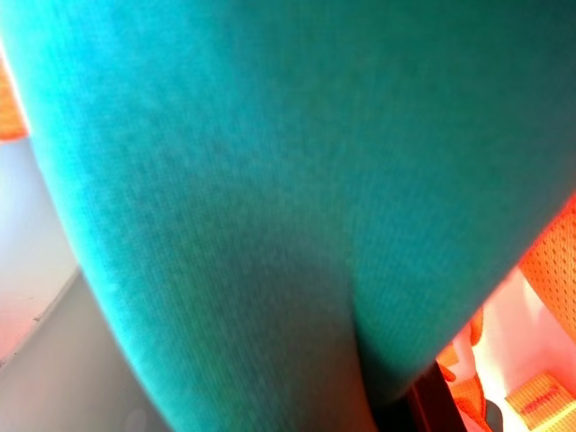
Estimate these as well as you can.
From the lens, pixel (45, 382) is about 0.065 m away.
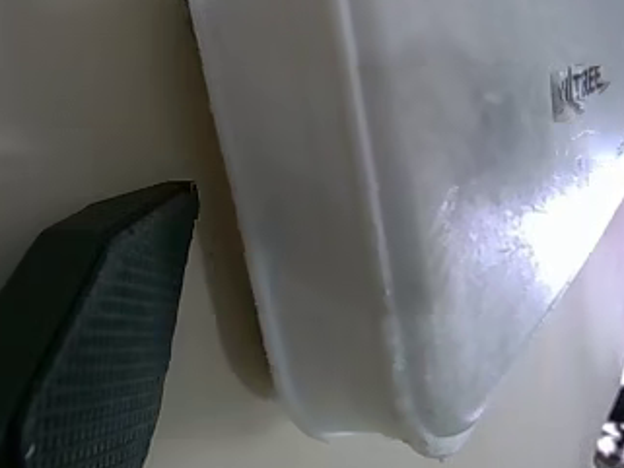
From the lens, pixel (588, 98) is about 0.171 m away.
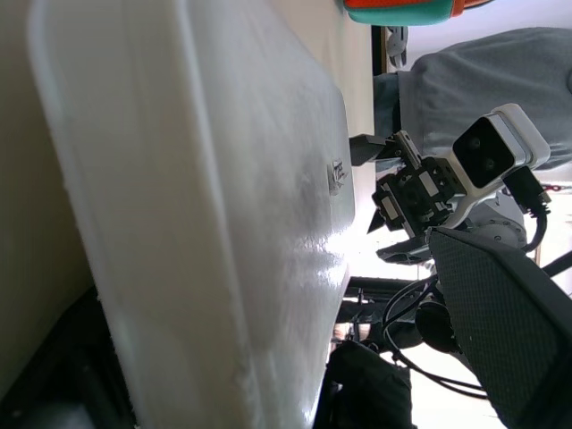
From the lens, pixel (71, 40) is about 0.043 m away.
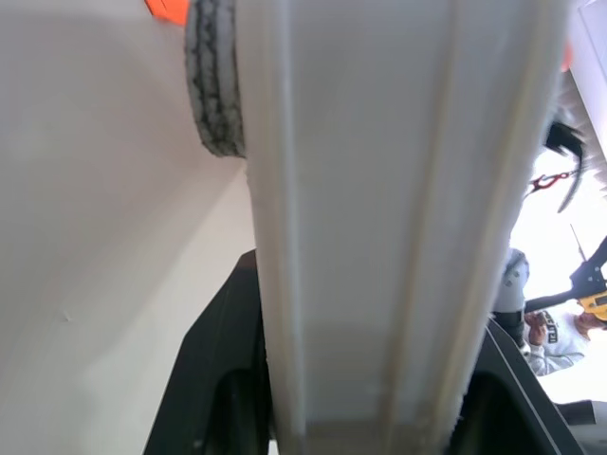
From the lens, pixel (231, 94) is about 0.056 m away.
